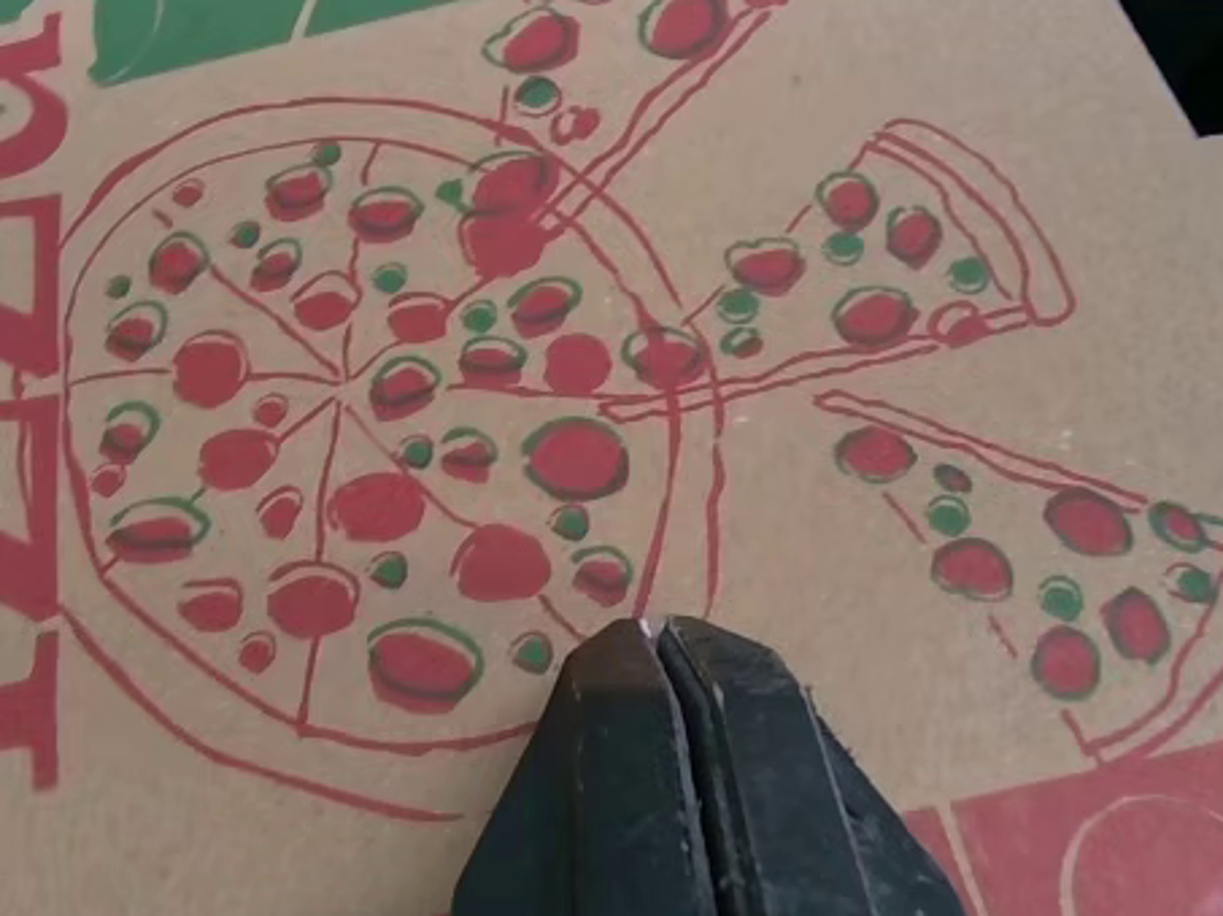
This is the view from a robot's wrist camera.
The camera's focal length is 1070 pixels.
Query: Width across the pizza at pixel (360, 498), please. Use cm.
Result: 7.1cm.
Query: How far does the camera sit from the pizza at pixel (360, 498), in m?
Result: 0.115m.
